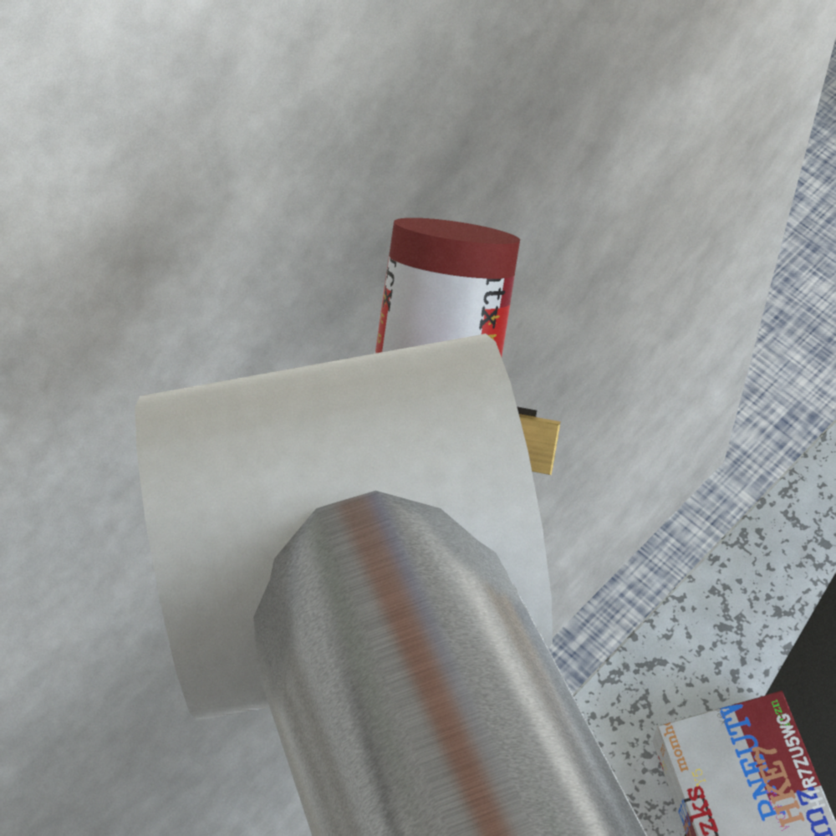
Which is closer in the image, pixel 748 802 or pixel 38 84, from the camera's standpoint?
pixel 38 84

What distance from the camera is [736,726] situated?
3.076 feet

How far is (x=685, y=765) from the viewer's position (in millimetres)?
928

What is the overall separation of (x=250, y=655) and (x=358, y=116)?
18.76 inches

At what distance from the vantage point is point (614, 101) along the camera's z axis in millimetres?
1183

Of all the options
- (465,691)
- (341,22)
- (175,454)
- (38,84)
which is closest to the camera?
(465,691)

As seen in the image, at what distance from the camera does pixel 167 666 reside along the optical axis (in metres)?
1.205

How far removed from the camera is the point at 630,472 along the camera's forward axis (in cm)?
181.8

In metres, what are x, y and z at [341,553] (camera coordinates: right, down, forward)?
(-0.022, 0.040, 0.498)

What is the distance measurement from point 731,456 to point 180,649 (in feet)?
5.477

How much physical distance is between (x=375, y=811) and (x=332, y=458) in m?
0.125

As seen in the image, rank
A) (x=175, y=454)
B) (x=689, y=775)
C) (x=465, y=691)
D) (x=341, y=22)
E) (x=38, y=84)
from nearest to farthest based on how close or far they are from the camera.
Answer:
1. (x=465, y=691)
2. (x=175, y=454)
3. (x=38, y=84)
4. (x=341, y=22)
5. (x=689, y=775)

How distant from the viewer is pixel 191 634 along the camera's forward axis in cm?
51.7

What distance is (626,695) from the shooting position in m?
0.978

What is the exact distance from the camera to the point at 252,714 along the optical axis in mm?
1396

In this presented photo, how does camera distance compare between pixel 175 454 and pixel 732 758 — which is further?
pixel 732 758

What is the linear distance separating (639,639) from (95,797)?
0.474 meters

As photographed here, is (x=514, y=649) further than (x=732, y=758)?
No

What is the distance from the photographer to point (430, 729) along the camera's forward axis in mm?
442

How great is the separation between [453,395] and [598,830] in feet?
0.523

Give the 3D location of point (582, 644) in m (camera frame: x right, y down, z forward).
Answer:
(0.193, 0.267, 2.005)

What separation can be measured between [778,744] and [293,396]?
1.623ft

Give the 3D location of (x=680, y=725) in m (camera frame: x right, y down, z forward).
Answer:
(0.145, 0.169, 0.939)
